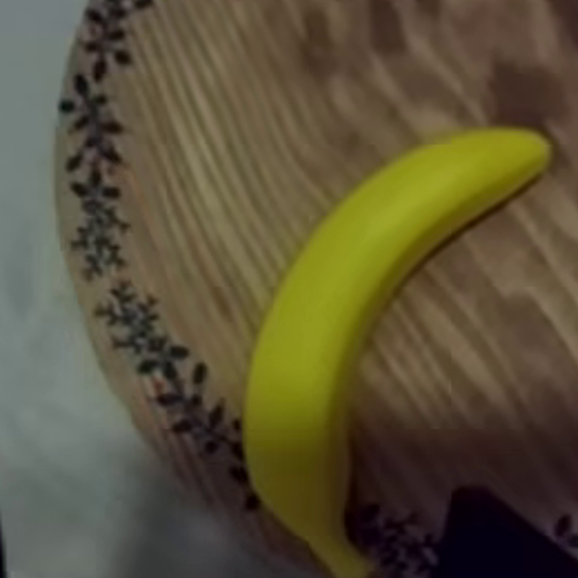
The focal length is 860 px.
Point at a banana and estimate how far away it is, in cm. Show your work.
Pixel: (345, 327)
Edge pixels: (282, 525), (452, 136)
Size in the image = √((452 - 282)² + (525 - 136)²) = 425 px
True size ≈ 14.4 cm
Depth = focal length · true size / size in the image = 860 · 14.4 / 425 = 29.1 cm
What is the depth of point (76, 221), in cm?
34.3
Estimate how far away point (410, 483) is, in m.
0.291
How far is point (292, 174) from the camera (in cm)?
31.1
